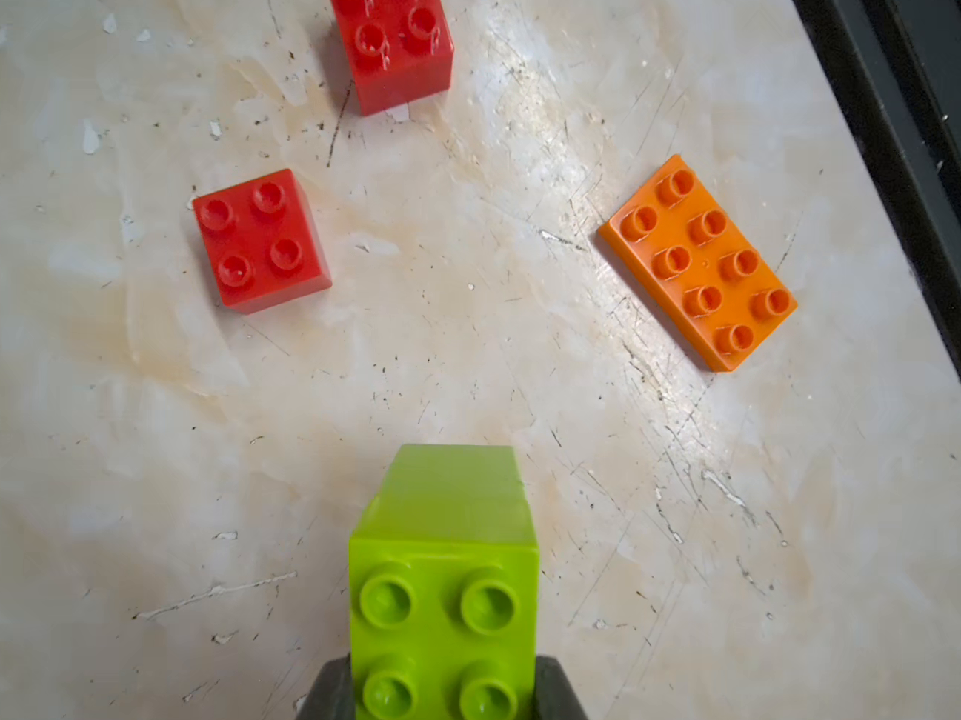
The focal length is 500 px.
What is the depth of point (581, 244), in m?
0.172
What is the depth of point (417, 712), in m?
0.081
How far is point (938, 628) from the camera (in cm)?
18.1
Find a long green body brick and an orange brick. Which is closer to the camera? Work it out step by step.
Long green body brick: at (444, 558), depth: about 7.8 cm
Orange brick: at (672, 234), depth: about 16.3 cm
Compare the depths: 7.8 < 16.3
Answer: long green body brick
